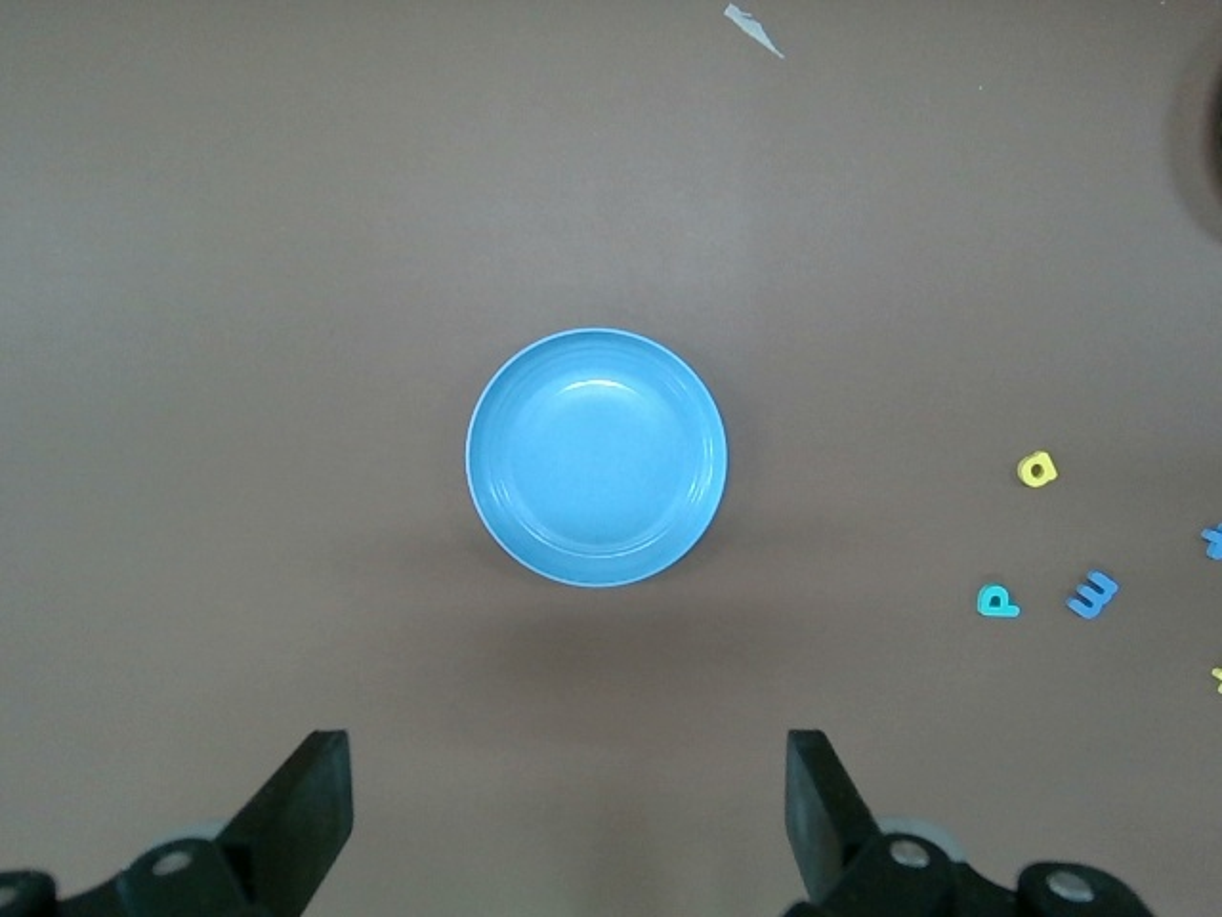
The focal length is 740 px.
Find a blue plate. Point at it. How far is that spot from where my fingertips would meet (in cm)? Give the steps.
Where the fingertips would meet: pixel (570, 746), depth ≈ 16.4 cm
Blue plate: pixel (596, 438), depth ≈ 57.5 cm
Ahead = object depth − fingertip depth = 57.5 − 16.4 = 41.1 cm
Right of the fingertips ≈ -0.5 cm
Down from the fingertips ≈ -8.4 cm
Total distance = √(ahead² + right² + down²) = √(41.1² + (-0.5)² + (-8.4)²) = 42.0 cm
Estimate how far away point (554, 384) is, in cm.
56.9
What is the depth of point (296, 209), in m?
0.560
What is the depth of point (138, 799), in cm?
63.0
